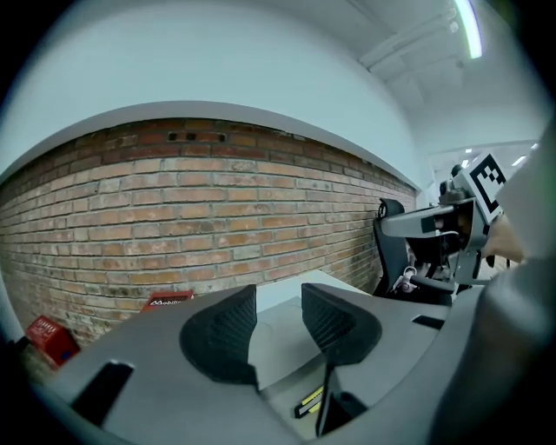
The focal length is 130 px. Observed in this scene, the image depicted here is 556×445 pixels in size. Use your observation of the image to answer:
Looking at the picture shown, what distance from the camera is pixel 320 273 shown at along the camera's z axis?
60.7 centimetres

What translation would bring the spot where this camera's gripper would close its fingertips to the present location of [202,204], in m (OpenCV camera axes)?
(-0.275, -0.115, 0.314)

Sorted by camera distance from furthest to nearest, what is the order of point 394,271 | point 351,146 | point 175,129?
point 394,271 → point 351,146 → point 175,129

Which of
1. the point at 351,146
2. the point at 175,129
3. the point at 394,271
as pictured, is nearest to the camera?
the point at 175,129

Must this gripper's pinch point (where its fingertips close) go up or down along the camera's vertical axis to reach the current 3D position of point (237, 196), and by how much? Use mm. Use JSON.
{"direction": "up", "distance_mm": 149}

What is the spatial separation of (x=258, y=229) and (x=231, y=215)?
0.118 meters

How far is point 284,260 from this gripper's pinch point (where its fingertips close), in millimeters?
475

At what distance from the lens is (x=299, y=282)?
54.2 centimetres

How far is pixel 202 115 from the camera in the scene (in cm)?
34.2

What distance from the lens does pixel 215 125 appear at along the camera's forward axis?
41.8 cm

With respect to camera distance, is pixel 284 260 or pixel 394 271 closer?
pixel 284 260

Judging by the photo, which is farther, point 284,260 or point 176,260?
point 284,260

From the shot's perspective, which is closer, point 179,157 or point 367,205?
point 179,157

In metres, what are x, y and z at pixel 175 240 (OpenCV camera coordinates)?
(-0.356, 0.063, 0.386)

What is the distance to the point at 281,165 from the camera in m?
0.549

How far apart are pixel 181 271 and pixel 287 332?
0.404m

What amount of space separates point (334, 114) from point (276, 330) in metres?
0.835

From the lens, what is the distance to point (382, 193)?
3.185 ft

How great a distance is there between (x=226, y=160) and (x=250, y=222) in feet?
0.838

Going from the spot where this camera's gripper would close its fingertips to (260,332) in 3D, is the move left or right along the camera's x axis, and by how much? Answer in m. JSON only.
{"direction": "left", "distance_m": 0.049}

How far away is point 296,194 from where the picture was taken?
1.923 feet

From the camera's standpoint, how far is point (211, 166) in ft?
1.406

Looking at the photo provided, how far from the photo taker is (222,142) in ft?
1.436

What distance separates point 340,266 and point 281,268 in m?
0.411

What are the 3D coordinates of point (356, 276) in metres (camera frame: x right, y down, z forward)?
(0.570, 0.401, 0.836)

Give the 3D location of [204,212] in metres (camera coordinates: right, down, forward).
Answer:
(-0.261, -0.034, 0.427)

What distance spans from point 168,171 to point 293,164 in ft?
1.655
